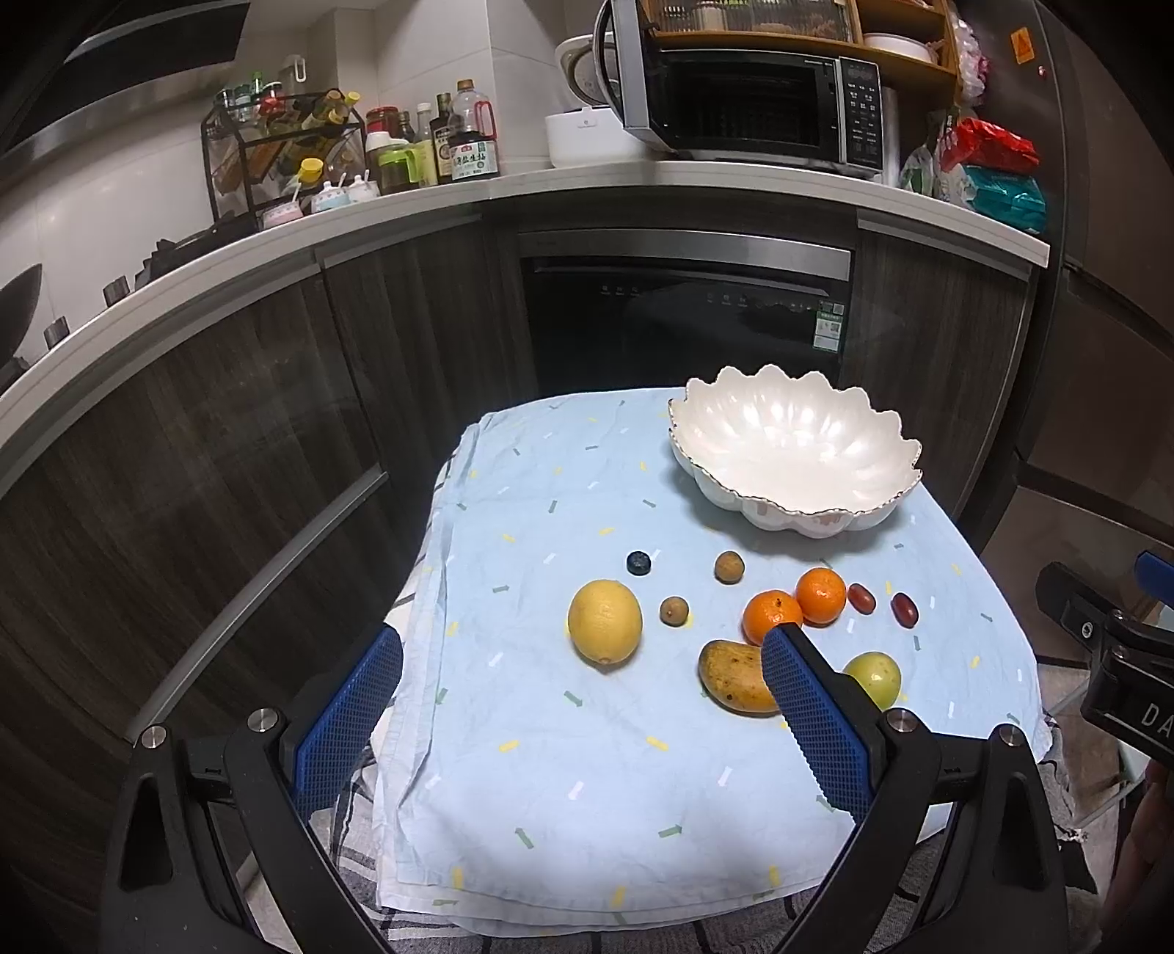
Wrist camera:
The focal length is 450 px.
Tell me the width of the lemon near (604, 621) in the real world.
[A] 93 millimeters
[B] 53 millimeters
B
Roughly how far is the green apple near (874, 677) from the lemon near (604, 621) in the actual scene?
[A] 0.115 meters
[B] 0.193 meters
B
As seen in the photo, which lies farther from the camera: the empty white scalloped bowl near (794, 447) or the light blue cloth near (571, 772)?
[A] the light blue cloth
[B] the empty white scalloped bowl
B
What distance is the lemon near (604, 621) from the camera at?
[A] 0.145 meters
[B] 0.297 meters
B
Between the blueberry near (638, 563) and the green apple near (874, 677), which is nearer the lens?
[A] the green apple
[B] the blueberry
A
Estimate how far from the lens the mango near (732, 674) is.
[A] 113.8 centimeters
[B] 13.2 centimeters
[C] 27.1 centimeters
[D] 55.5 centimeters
C
